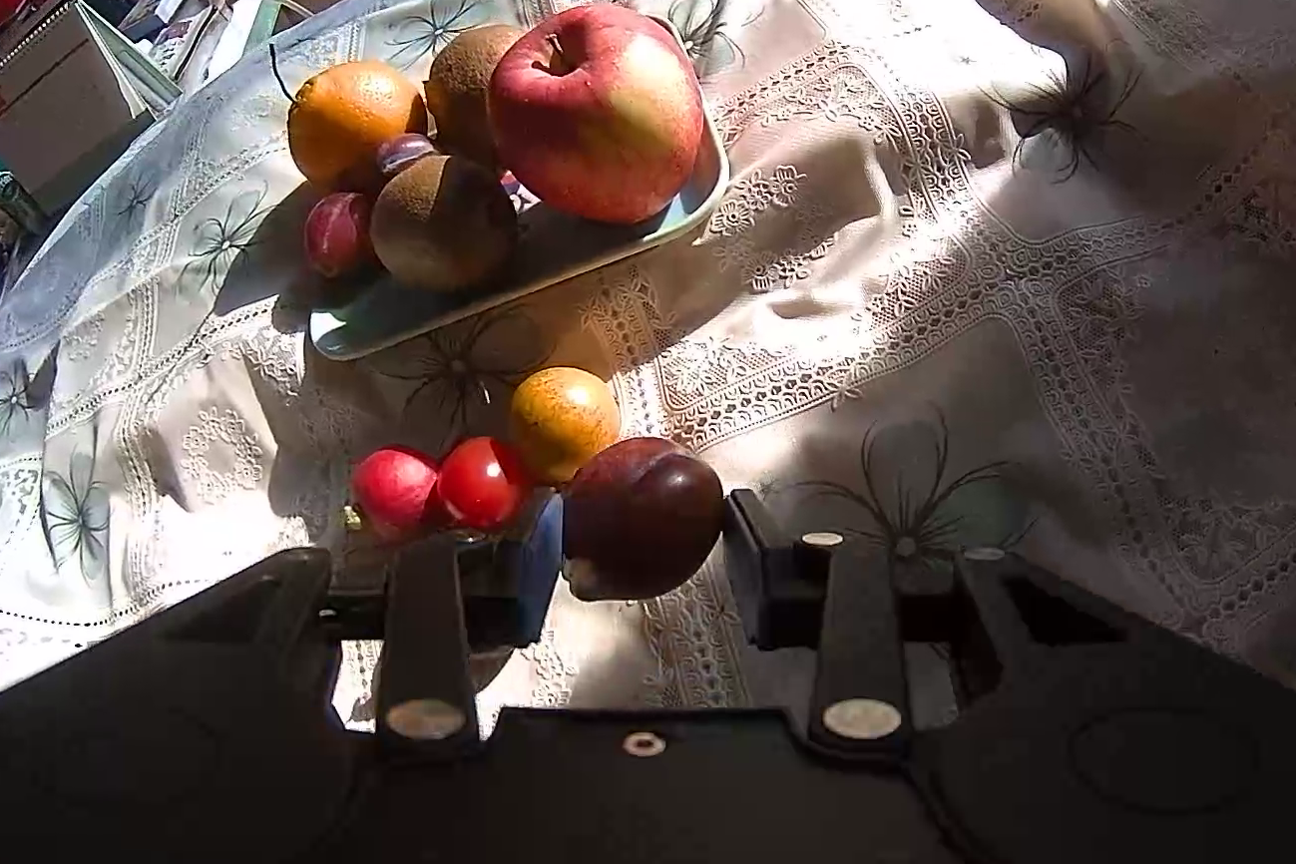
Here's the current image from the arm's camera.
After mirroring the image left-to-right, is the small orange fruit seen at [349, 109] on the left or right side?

Right.

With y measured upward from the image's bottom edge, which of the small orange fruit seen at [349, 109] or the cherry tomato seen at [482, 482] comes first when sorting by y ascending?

The cherry tomato.

